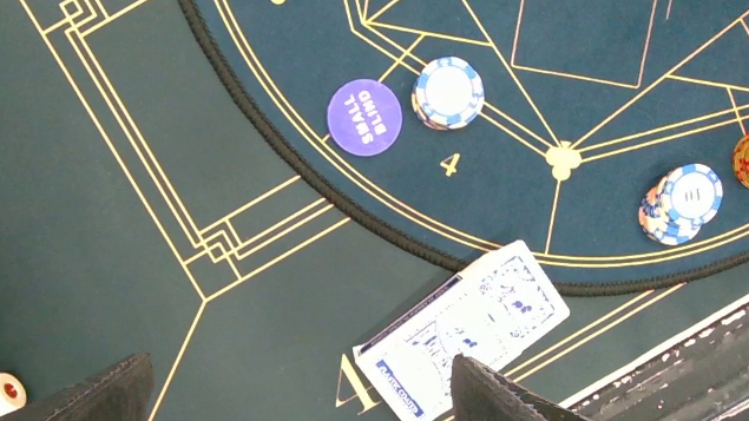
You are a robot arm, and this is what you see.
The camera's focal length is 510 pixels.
How far across, left or right, is the blue-and-white striped chip located at (447,85) from the jaws? Answer: 8.1 cm right
After a 10 cm push forward along its pointing axis, is the end effector still shy of the purple button disc? Reply YES or NO. Answer: YES
The blue-and-white striped chip located at (447,85) — how far ahead of the fingertips along the approach axis? Answer: about 21.3 cm
side-to-side offset of the purple button disc from fingertips Answer: 3.1 cm right
